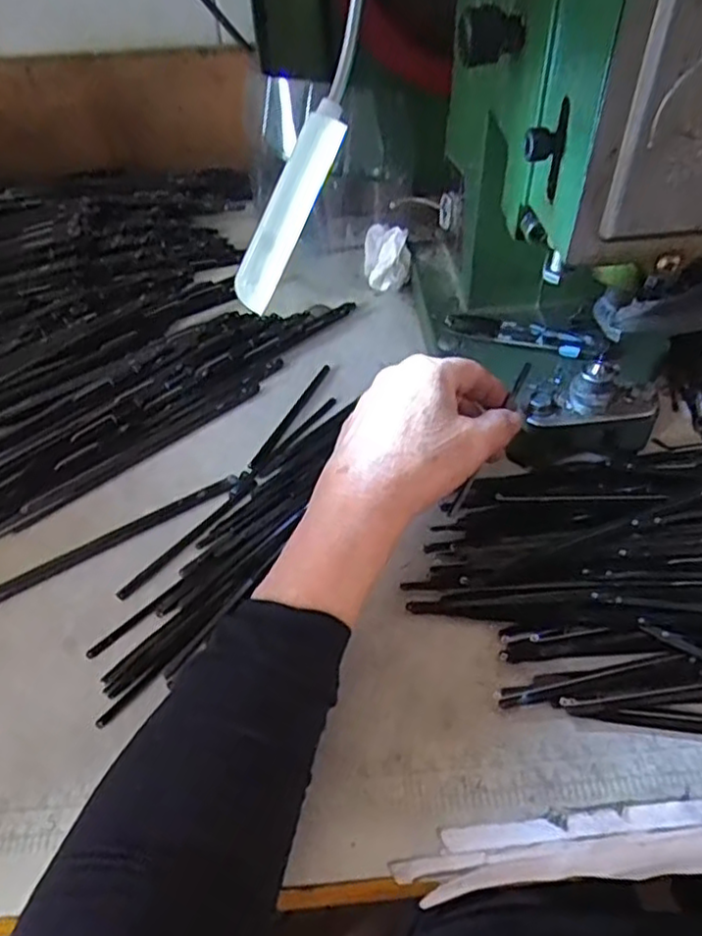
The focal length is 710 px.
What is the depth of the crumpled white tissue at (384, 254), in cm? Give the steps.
Opposite edges: (385, 224), (385, 292)
Actual size ≈ 5.1 cm
Apparent size = 292 - 224 = 68 px
Depth = focal length * actual size / apparent size = 710 * 5.1 / 68 = 53.2 cm
